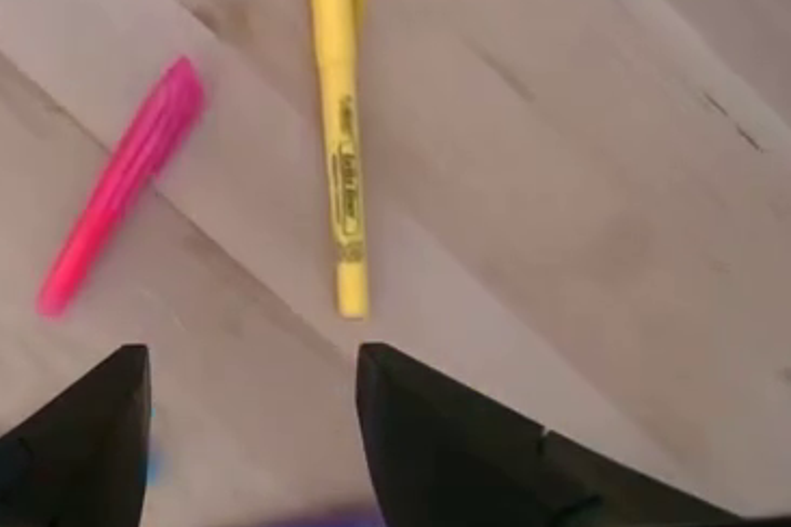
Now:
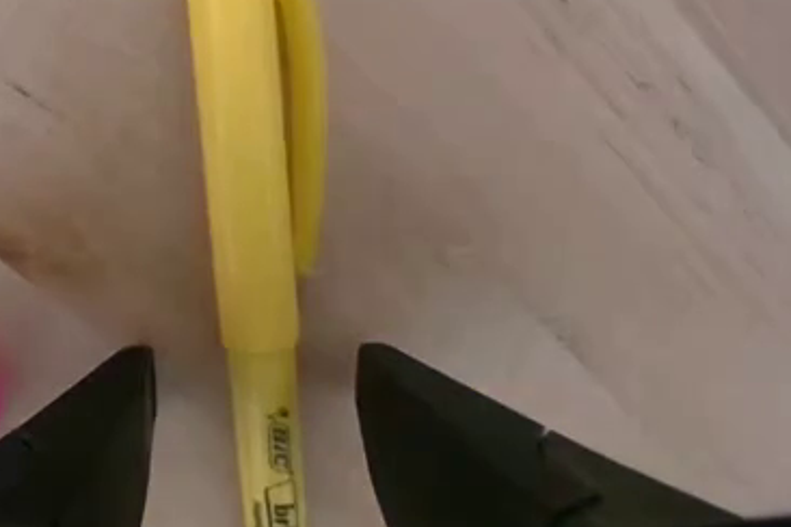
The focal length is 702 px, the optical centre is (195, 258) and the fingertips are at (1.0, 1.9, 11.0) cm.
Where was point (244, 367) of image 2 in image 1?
[328, 69]
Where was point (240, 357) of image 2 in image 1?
[326, 65]
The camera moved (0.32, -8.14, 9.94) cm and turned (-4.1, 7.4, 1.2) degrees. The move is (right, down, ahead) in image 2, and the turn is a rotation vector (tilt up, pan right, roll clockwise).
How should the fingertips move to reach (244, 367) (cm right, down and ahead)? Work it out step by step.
Match in image 1: (328, 69)
Lens distortion: small
Without the rotation = (328, 69) rotated by (4.1, -7.4, -1.2) degrees = (233, 16)
Parallax in y = 16 - 367 = -351 px
Pixels from centre = 16 - 258 = -242 px
Depth = (focal length × move down - pixels from centre × move ahead) / parallax = (702 × (-8.14) - (-242) × 9.94) / (-351) = (-5714.28 - (-2405.48)) / (-351) = -3308.8 / (-351) = 9.4 cm
Right of the camera = (x - centre x) × depth / focal length = (244 - 195) × 9.4 / 702 = 0.7 cm
Down from the camera = (y - centre y) × depth / focal length = (367 - 258) × 9.4 / 702 = 1.5 cm
From the fingertips = (right, down, depth) - fingertips = (0.7, 1.5, 9.4) - (1.0, 1.9, 11.0) = (-0.3, -0.4, -1.6) cm
Between the fingers? yes
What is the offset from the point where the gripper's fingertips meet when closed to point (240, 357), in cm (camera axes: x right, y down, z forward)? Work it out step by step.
Match in image 1: (326, 65)
Lens distortion: small
Without the rotation = (326, 65) rotated by (4.1, -7.4, -1.2) degrees = (231, 11)
Parallax in y = 11 - 357 = -346 px
Pixels from centre = 11 - 258 = -247 px
Depth = (focal length × move down - pixels from centre × move ahead) / parallax = (702 × (-8.14) - (-247) × 9.94) / (-346) = (-5714.28 - (-2455.18)) / (-346) = -3259.1 / (-346) = 9.4 cm
Right of the camera = (x - centre x) × depth / focal length = (240 - 195) × 9.4 / 702 = 0.6 cm
Down from the camera = (y - centre y) × depth / focal length = (357 - 258) × 9.4 / 702 = 1.3 cm
From the fingertips = (right, down, depth) - fingertips = (0.6, 1.3, 9.4) - (1.0, 1.9, 11.0) = (-0.4, -0.6, -1.6) cm
Between the fingers? maybe
